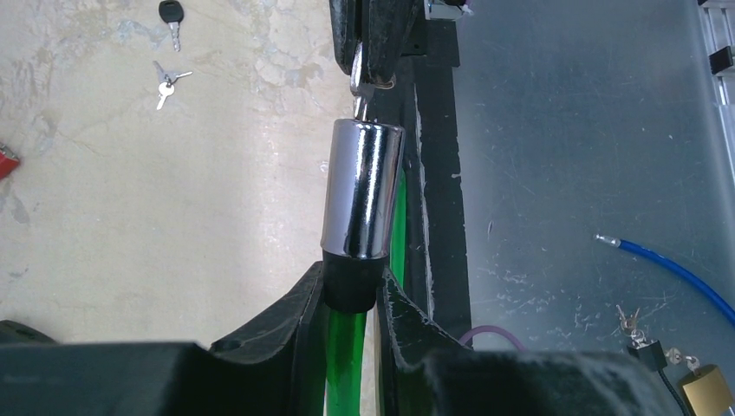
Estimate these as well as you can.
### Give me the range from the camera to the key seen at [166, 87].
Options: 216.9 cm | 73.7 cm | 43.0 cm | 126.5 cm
43.0 cm

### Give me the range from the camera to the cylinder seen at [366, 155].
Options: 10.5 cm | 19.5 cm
10.5 cm

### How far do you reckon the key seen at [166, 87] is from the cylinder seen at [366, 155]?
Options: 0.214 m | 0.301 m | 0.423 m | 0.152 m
0.423 m

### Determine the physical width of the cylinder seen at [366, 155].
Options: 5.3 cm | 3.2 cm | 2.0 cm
2.0 cm

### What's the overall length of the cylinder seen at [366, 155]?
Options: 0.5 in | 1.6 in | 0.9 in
1.6 in

